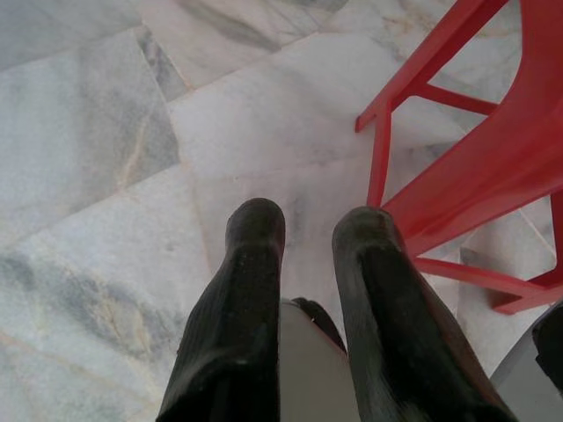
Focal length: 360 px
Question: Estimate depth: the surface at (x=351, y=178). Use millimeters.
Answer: Maybe 659 millimeters.

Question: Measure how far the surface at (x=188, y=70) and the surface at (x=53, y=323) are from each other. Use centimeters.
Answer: I get 49.7 centimeters.

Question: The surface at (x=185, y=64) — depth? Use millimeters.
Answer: Depth: 695 millimeters.

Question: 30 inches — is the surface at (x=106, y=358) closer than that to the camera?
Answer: yes

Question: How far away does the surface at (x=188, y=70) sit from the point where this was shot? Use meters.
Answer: 0.692 meters or so.

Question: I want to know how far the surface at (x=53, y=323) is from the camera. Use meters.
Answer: I'd say 0.511 meters.

